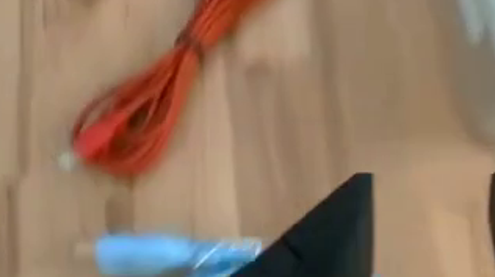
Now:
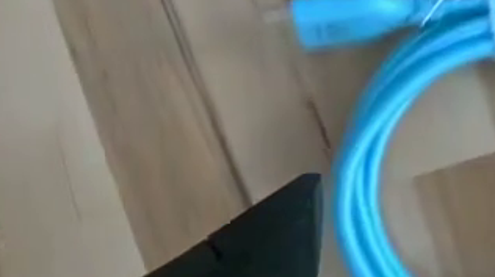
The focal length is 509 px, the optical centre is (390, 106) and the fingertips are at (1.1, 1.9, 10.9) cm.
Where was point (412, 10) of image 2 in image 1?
[192, 255]
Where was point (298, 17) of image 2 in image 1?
[100, 252]
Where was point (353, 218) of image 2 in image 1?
out of view
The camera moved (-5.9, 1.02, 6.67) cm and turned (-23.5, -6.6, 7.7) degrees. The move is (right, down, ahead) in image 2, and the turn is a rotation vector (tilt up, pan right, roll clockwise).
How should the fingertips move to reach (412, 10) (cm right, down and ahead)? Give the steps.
In image 1: (192, 255)
Lens distortion: small
With the camera's turn undone = (192, 255) rotated by (23.5, 6.6, -7.7) degrees = (270, 60)
Parallax in x = 270 − 412 = -142 px
Pixels from centre = 270 − 390 = -120 px
Depth = (focal length × move right − pixels from centre × move ahead) / parallax = (509 × (-5.9) − (-120) × 6.67) / (-142) = (-3003.1 − (-800.4)) / (-142) = -2202.7 / (-142) = 15.5 cm
Right of the camera = (x − centre x) × depth / focal length = (412 − 390) × 15.5 / 509 = 0.7 cm
Down from the camera = (y − centre y) × depth / focal length = (10 − 106) × 15.5 / 509 = -2.9 cm
From the fingertips = (right, down, depth) − fingertips = (0.7, -2.9, 15.5) − (1.1, 1.9, 10.9) = (-0.4, -4.8, 4.6) cm
Between the fingers? no
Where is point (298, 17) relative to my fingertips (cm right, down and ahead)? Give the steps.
In image 1: (100, 252)
Lens distortion: small
With the camera's turn undone = (100, 252) rotated by (23.5, 6.6, -7.7) degrees = (190, 68)
Parallax in x = 190 − 298 = -108 px
Pixels from centre = 190 − 390 = -200 px
Depth = (focal length × move right − pixels from centre × move ahead) / parallax = (509 × (-5.9) − (-200) × 6.67) / (-108) = (-3003.1 − (-1334)) / (-108) = -1669.1 / (-108) = 15.5 cm
Right of the camera = (x − centre x) × depth / focal length = (298 − 390) × 15.5 / 509 = -2.8 cm
Down from the camera = (y − centre y) × depth / focal length = (17 − 106) × 15.5 / 509 = -2.7 cm
From the fingertips = (right, down, depth) − fingertips = (-2.8, -2.7, 15.5) − (1.1, 1.9, 10.9) = (-3.9, -4.6, 4.6) cm
Between the fingers? no
